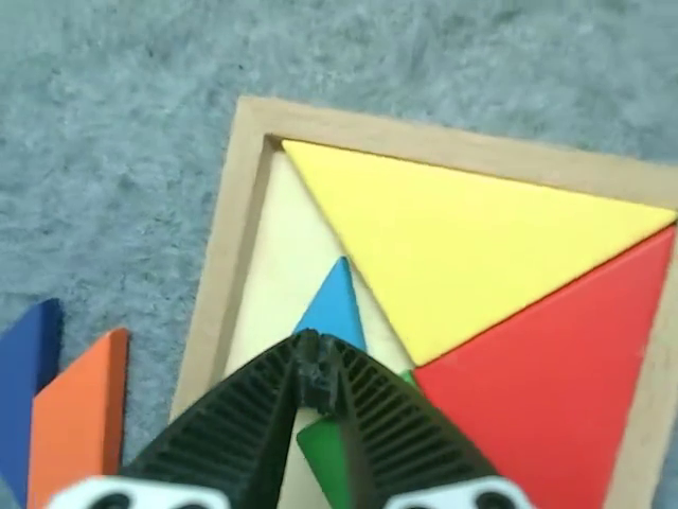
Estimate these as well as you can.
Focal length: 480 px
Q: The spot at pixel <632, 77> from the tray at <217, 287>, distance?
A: around 11.9 centimeters
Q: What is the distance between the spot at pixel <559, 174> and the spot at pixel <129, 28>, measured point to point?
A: around 13.4 centimeters
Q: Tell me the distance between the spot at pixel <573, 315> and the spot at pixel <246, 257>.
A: around 8.5 centimeters
